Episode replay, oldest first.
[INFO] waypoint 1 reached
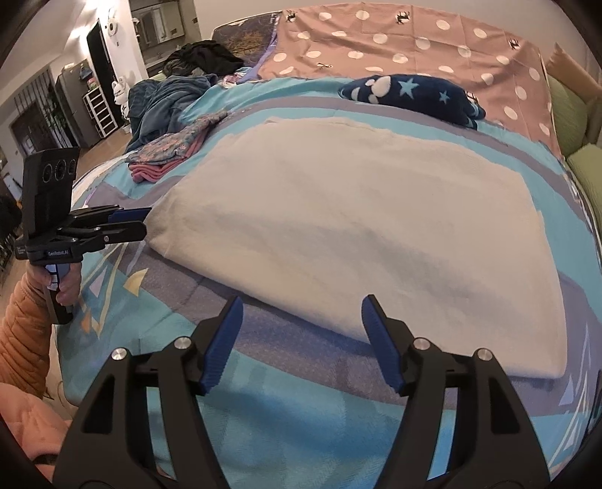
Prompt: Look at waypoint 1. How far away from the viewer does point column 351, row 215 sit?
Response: 206 mm

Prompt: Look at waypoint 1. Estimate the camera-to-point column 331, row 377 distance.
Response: 123 mm

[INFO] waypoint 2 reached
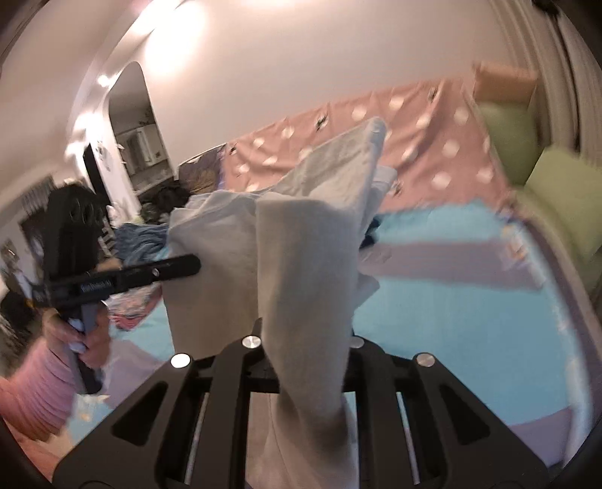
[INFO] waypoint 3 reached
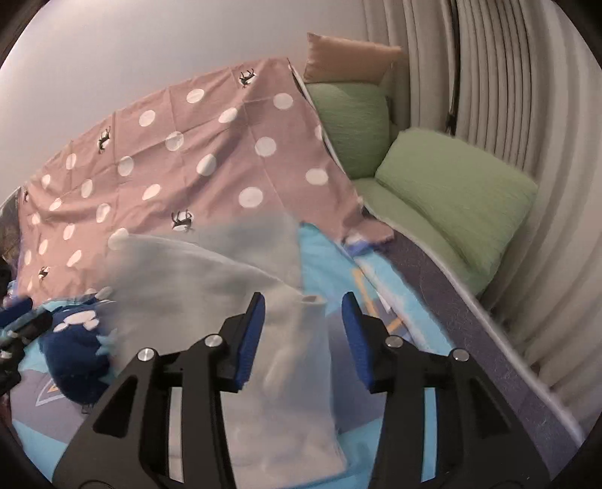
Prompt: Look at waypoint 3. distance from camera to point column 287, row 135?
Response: 690 mm

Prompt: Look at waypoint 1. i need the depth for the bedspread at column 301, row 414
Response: 107 mm

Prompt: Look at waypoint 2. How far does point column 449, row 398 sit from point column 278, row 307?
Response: 68 mm

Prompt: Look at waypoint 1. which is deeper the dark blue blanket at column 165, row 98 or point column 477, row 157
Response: The dark blue blanket at column 165, row 98

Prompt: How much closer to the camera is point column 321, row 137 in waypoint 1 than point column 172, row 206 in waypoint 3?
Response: 267 mm

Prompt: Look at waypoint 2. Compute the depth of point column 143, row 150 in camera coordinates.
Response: 3172 mm

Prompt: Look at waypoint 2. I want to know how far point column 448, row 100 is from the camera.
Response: 770 mm

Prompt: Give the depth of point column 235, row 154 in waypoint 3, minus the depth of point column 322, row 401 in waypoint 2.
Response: 587 mm

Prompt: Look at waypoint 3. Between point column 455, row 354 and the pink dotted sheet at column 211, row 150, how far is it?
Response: 730 mm

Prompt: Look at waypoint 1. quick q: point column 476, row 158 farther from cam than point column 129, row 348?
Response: Yes

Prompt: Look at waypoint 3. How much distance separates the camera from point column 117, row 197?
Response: 578 mm

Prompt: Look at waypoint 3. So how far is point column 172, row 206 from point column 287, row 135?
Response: 413 mm

